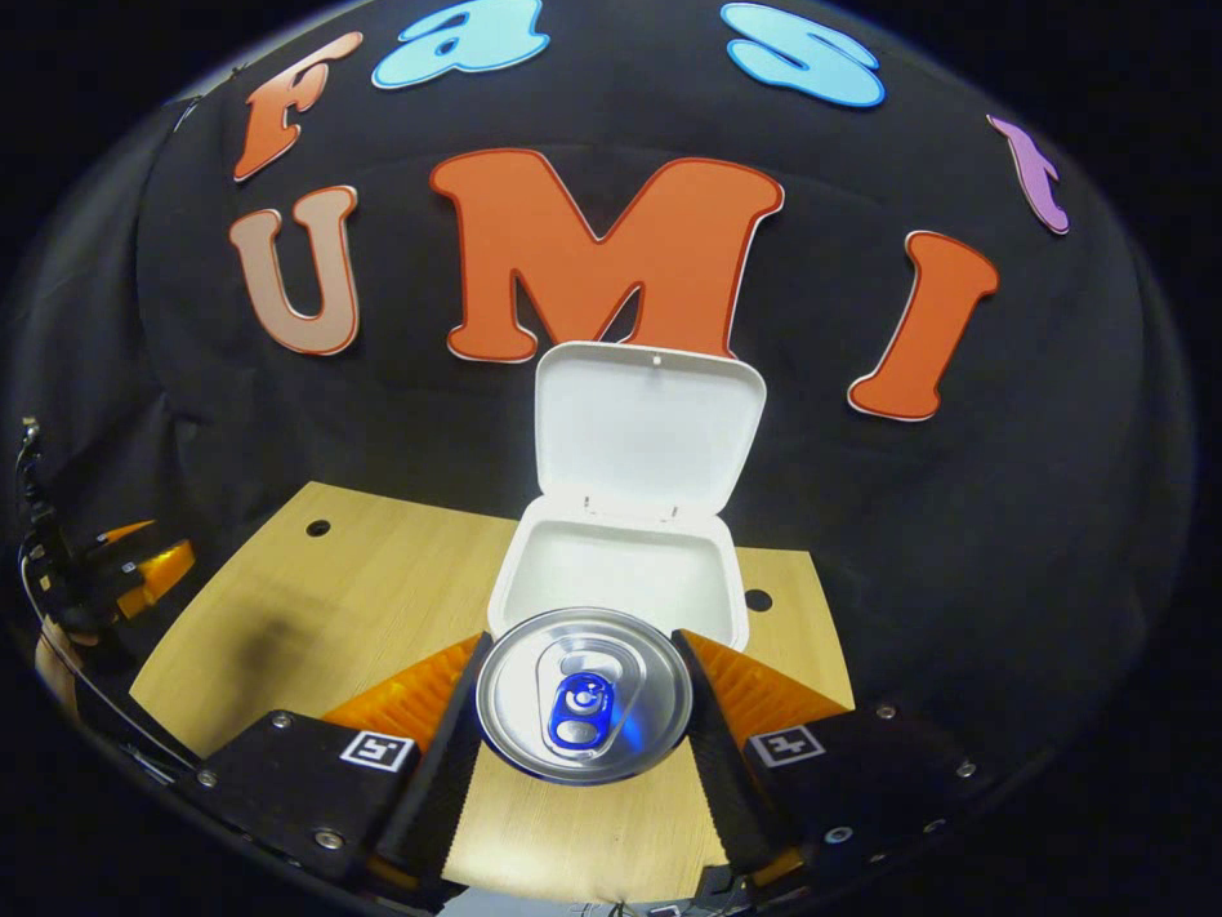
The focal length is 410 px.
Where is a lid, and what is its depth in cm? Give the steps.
Pixel: (650, 412)
Edges: (536, 420), (753, 437)
Size in the image = √((753 − 536)² + (437 − 420)²) = 218 px
True size ≈ 18.6 cm
Depth = focal length × true size / size in the image = 410 × 18.6 / 218 = 35.0 cm
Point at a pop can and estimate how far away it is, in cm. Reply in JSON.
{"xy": [580, 682], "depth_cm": 9.7}
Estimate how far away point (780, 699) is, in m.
0.080
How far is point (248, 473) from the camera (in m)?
0.691
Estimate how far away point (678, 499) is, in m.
0.396
